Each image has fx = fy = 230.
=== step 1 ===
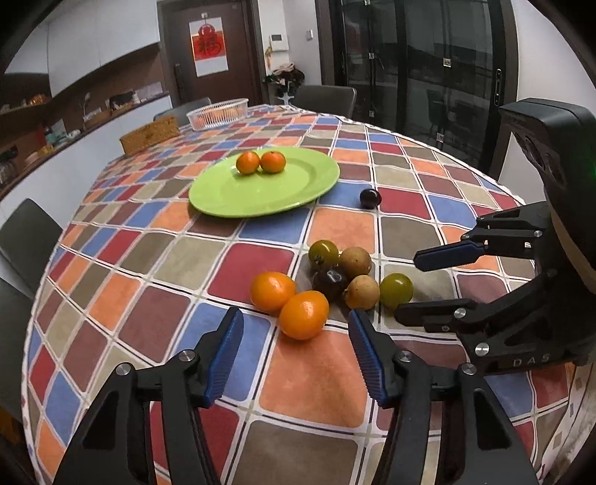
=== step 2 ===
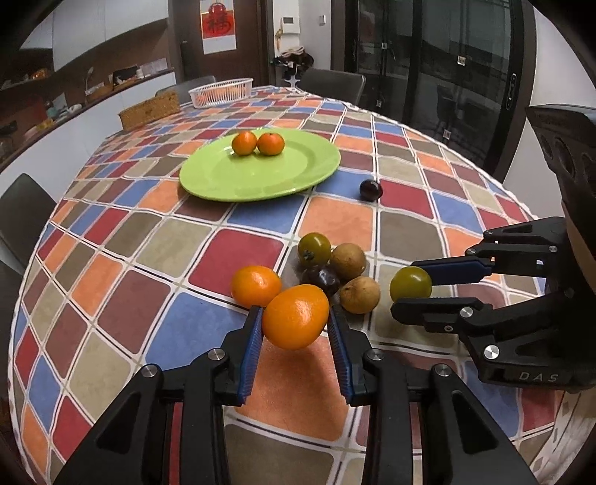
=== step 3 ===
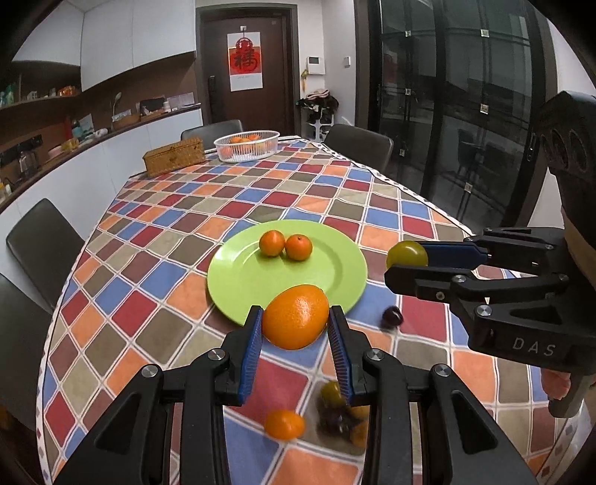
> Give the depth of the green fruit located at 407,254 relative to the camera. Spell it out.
thirteen centimetres
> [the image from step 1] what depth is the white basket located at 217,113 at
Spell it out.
seventy-two centimetres
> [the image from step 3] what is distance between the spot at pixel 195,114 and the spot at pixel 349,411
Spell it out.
two hundred one centimetres
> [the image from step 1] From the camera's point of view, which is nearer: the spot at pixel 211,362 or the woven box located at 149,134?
the spot at pixel 211,362
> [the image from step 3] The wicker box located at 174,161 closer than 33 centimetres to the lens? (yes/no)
no
